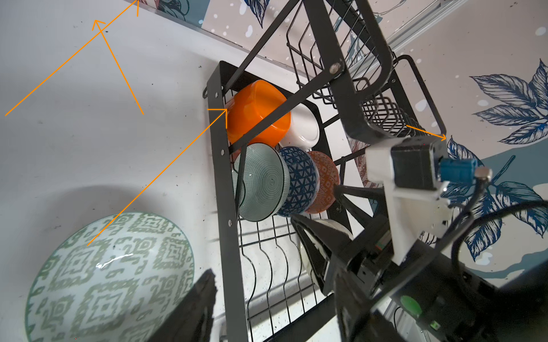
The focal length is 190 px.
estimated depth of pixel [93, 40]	272 millimetres
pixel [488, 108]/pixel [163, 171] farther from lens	pixel [488, 108]
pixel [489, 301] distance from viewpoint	130 millimetres
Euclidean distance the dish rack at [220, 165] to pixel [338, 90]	187 millimetres
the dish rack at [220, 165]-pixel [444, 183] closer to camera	pixel [444, 183]
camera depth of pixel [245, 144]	260 millimetres
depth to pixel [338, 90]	156 millimetres
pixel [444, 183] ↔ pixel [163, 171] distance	310 millimetres
